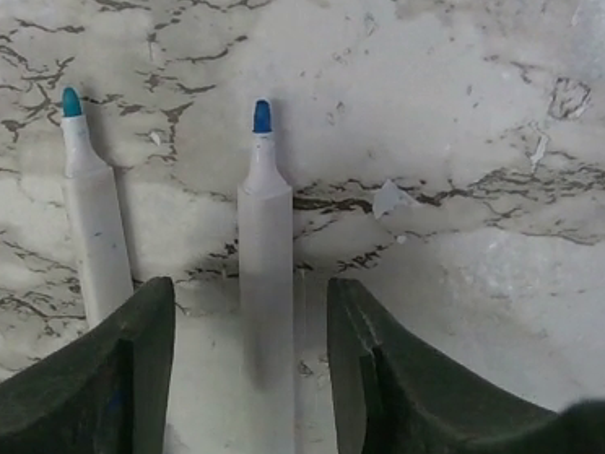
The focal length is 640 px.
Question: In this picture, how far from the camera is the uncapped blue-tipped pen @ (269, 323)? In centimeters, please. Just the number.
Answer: 15.5

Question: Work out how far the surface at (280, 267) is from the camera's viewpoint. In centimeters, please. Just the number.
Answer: 15.1

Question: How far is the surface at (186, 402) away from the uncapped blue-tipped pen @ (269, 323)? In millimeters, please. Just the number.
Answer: 40

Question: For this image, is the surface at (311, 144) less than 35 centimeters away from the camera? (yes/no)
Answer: Yes.

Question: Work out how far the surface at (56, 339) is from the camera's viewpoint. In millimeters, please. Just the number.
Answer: 174

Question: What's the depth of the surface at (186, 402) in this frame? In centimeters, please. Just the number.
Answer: 17.6

